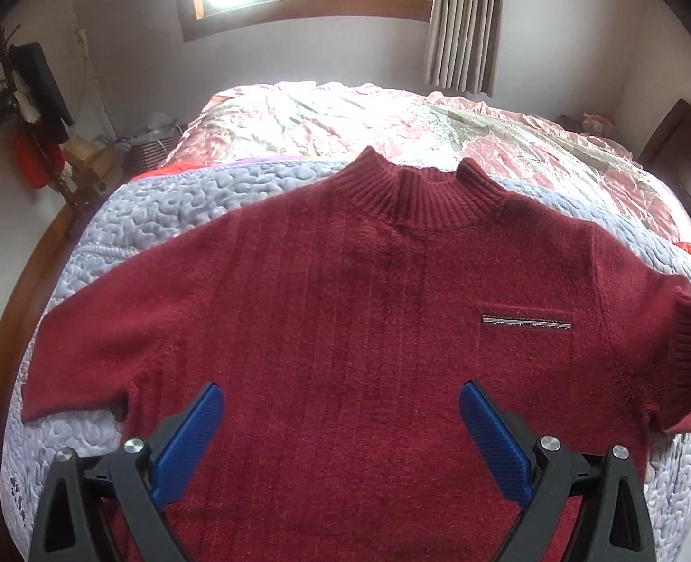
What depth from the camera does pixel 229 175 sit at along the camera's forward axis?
0.315 meters

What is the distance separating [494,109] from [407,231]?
1022 mm

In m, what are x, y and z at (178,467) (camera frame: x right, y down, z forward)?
(-0.052, 0.057, 0.066)

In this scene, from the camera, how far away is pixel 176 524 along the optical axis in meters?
0.125

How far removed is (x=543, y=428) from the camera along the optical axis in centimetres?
15.5

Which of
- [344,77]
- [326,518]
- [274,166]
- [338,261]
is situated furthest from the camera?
[344,77]

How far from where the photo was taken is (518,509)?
0.127 meters

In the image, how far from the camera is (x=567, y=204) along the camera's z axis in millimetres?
232

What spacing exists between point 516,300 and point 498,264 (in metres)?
0.032

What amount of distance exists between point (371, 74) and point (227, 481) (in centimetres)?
168.1

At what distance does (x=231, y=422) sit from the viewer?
175 millimetres

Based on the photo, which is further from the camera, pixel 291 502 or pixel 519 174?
pixel 519 174

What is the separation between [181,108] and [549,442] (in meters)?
2.196

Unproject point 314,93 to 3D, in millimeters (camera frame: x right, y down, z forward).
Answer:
(-110, -685, 899)

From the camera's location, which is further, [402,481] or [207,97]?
[207,97]

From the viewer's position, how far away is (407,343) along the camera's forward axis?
0.650 ft

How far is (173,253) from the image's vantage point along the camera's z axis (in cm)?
25.4
